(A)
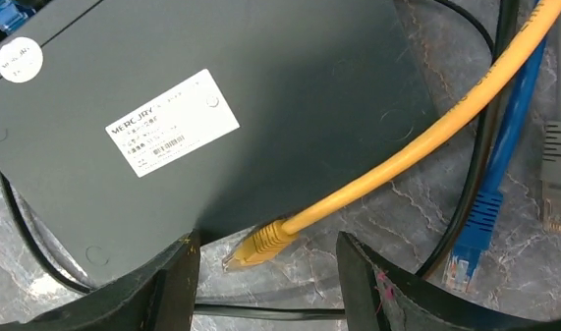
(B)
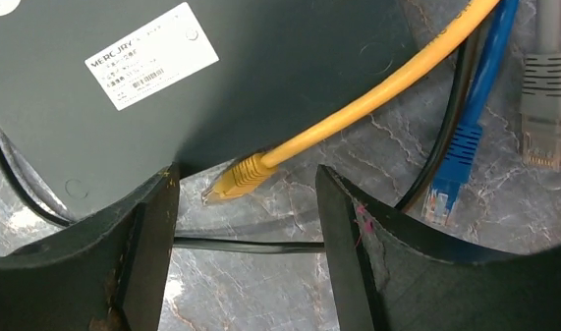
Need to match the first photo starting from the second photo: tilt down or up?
up
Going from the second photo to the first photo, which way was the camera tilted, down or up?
up
